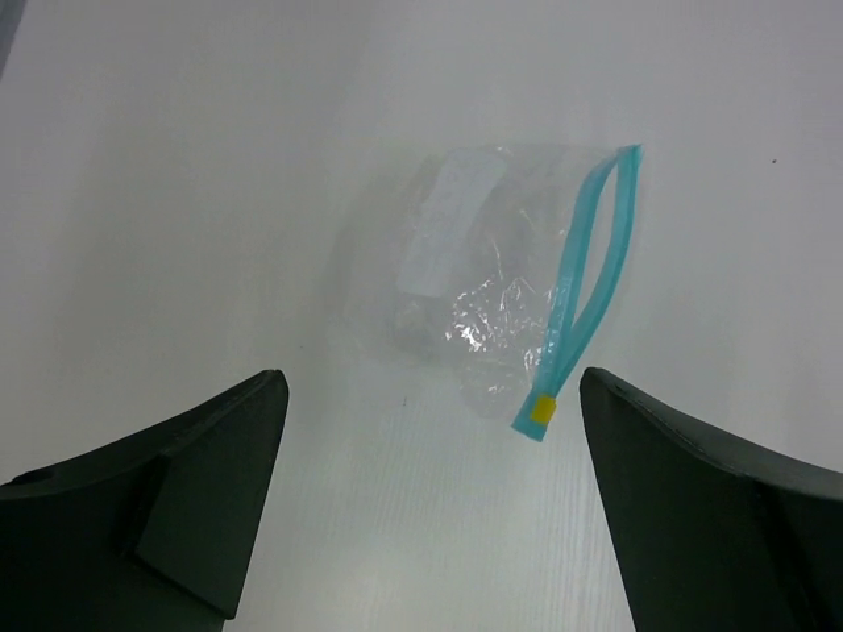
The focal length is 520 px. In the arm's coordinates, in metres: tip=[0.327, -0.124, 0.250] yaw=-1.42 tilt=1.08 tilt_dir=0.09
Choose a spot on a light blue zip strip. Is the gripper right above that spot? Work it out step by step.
Light blue zip strip: pixel (563, 352)
Spot straight below the gripper: (401, 408)
Gap right in the picture ≈ 0.080 m
Gap up in the picture ≈ 0.025 m
Picture right, in the arm's axes = (cos(yaw), sin(yaw)) = (cos(-1.42), sin(-1.42)) = (0.150, -0.989)
Picture up, in the arm's axes = (-sin(yaw), cos(yaw)) = (0.989, 0.150)
Move = gap right * picture right + gap up * picture up = 0.080 * (0.150, -0.989) + 0.025 * (0.989, 0.150) = (0.037, -0.075) m
New position = tip + move = (0.327, -0.124) + (0.037, -0.075) = (0.364, -0.199) m
Distance to move = sqrt(0.037^2 + (-0.075)^2) = 0.084 m
Lined up (within 0.02 m)? 0.084 >= 0.02, so no
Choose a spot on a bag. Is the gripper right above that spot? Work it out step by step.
Bag: pixel (469, 266)
Spot straight below the gripper: (401, 408)
Gap right in the picture ≈ 0.051 m
Gap up in the picture ≈ 0.108 m
Picture right, in the arm's axes = (cos(yaw), sin(yaw)) = (cos(-1.42), sin(-1.42)) = (0.150, -0.989)
Picture up, in the arm's axes = (-sin(yaw), cos(yaw)) = (0.989, 0.150)
Move = gap right * picture right + gap up * picture up = 0.051 * (0.150, -0.989) + 0.108 * (0.989, 0.150) = (0.114, -0.034) m
New position = tip + move = (0.327, -0.124) + (0.114, -0.034) = (0.441, -0.158) m
Distance to move = sqrt(0.114^2 + (-0.034)^2) = 0.119 m
Lined up (within 0.02 m)? 0.119 >= 0.02, so no
